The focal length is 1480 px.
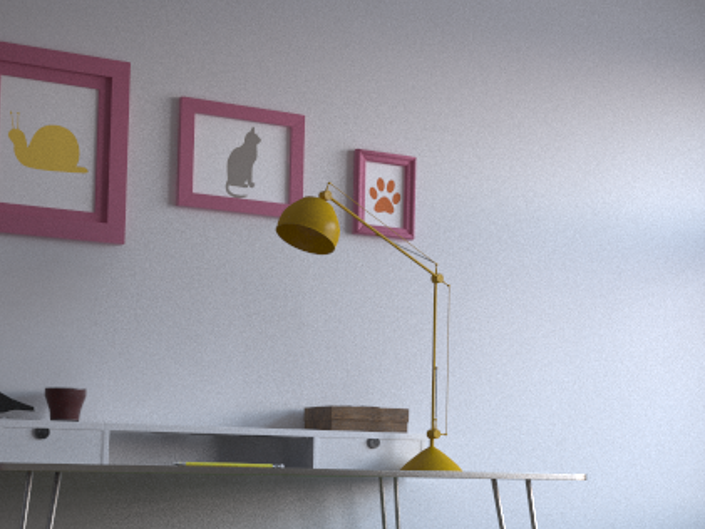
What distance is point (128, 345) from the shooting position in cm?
361

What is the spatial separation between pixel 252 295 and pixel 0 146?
2.27ft

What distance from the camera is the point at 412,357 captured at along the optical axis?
3942mm

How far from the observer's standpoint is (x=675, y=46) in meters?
4.46

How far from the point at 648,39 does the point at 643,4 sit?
0.10 meters

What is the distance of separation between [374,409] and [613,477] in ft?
2.94

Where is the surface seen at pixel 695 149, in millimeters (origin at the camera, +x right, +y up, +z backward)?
(1036, 348, -4450)

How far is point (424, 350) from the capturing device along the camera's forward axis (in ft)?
13.0

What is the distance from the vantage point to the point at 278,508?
3724 mm

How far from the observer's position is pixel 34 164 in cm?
356

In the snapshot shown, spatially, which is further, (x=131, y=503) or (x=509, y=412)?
(x=509, y=412)

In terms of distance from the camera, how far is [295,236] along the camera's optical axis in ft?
11.4

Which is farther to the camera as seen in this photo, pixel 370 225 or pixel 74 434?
pixel 370 225

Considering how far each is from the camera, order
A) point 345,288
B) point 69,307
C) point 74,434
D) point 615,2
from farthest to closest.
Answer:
point 615,2 > point 345,288 > point 69,307 > point 74,434

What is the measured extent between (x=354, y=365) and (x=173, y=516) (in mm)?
615

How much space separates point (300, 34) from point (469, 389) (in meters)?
1.03

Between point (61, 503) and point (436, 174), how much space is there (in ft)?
4.34

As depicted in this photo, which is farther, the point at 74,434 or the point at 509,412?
the point at 509,412

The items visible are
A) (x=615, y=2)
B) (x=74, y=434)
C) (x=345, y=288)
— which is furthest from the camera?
(x=615, y=2)

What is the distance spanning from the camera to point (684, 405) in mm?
4323

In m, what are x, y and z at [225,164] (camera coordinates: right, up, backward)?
(-0.31, 0.24, -3.76)

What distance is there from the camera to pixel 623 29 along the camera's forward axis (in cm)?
438

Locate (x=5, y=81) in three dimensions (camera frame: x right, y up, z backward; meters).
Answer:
(-0.79, 0.42, -3.55)
